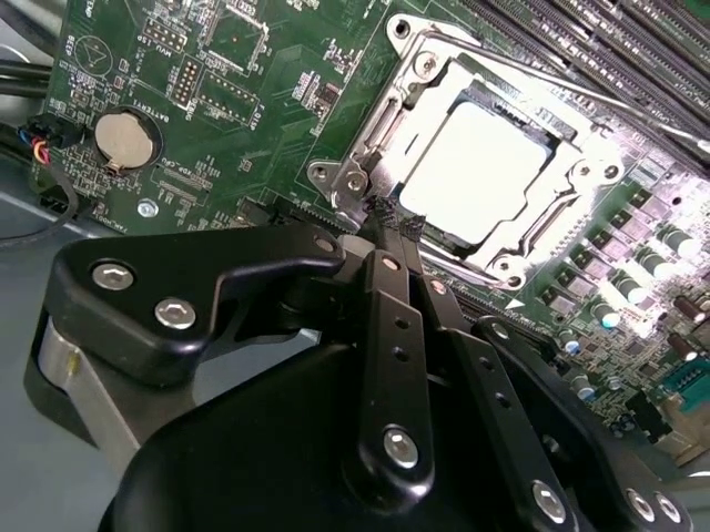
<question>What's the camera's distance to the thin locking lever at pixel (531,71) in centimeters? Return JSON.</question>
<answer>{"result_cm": 14.6}</answer>
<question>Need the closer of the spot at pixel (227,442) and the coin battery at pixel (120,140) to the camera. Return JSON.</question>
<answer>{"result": "spot at pixel (227,442)"}</answer>
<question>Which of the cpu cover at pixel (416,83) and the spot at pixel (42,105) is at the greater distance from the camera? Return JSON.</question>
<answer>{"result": "spot at pixel (42,105)"}</answer>
